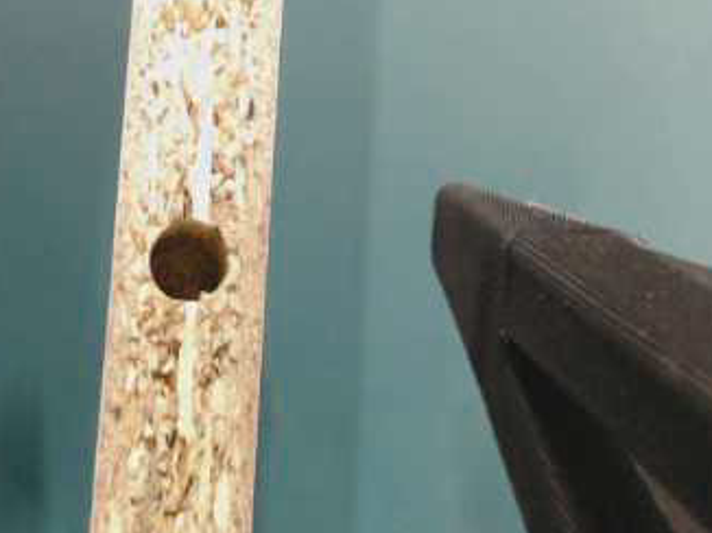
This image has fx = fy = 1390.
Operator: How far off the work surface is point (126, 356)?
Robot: Its height is 4.4 centimeters.
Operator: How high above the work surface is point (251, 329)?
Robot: Its height is 4.4 centimeters.
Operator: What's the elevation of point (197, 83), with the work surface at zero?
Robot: It's 4.4 centimeters up.
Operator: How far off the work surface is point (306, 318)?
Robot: It's 0.0 centimeters up.
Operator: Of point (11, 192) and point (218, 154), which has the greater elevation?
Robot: Point (218, 154) is higher.
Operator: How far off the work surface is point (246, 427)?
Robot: Its height is 4.4 centimeters.
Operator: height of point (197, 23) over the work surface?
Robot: It's 4.4 centimeters up.
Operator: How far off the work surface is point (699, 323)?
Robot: Its height is 10.0 centimeters.
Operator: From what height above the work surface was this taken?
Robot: The camera is at 18.2 centimeters.
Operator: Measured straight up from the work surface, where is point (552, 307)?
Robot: Its height is 8.4 centimeters.
